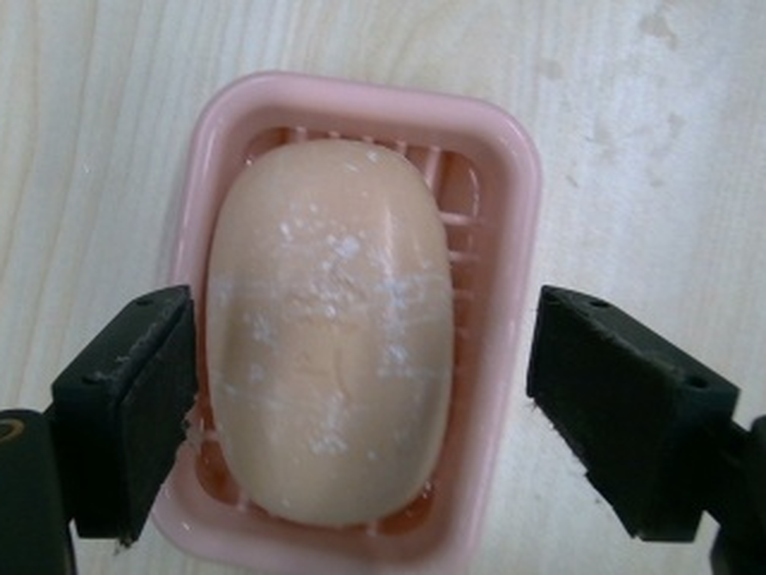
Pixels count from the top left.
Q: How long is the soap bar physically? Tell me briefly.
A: The length of the soap bar is about 9.0 centimetres.
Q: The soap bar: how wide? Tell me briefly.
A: The estimated width of the soap bar is 5.6 centimetres.
